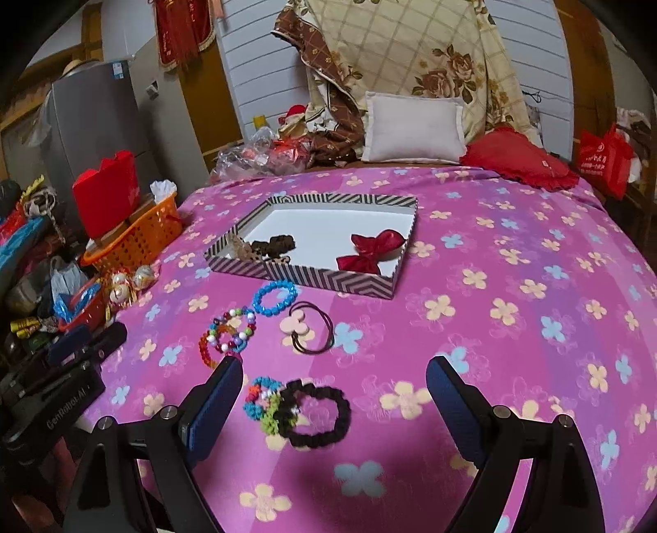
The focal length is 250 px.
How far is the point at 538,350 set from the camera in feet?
0.658

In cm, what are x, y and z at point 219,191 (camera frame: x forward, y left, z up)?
(81.1, 40.4, 36.5)

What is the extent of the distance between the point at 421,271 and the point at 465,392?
27.0cm

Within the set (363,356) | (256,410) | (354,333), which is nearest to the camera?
(256,410)

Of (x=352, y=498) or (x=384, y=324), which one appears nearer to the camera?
(x=352, y=498)

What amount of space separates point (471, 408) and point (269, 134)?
3.939ft

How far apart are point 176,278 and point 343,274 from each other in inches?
13.95

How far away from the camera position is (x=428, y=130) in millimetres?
770

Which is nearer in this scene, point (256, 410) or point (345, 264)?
point (256, 410)

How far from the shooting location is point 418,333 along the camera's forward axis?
258 millimetres

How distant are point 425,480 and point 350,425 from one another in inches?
3.28

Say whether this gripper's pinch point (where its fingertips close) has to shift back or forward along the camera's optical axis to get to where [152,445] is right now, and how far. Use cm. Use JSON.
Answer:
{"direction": "back", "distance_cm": 7.8}

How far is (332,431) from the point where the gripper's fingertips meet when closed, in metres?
0.106

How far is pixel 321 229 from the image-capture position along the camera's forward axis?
1.489 ft

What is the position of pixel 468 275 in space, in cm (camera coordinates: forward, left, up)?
(30.6, -18.6, 2.1)

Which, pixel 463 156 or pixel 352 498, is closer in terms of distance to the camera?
pixel 352 498

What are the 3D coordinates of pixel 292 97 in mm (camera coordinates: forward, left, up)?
(971, 186, 958)

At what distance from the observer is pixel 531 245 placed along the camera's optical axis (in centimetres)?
32.6

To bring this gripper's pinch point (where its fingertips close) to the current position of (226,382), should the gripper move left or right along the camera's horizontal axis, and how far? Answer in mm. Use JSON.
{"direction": "left", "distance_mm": 43}

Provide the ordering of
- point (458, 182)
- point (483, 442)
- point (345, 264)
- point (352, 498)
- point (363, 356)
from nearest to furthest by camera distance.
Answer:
point (483, 442), point (352, 498), point (363, 356), point (345, 264), point (458, 182)

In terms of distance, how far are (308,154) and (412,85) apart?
56.5cm

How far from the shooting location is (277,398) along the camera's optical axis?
0.733 ft

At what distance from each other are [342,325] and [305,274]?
8.6 cm

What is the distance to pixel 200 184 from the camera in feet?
4.750

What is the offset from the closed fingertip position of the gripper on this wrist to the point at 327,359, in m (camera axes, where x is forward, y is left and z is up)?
(0.128, 0.005, -0.034)

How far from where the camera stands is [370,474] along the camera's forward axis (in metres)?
0.162

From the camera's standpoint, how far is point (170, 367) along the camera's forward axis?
0.280 metres
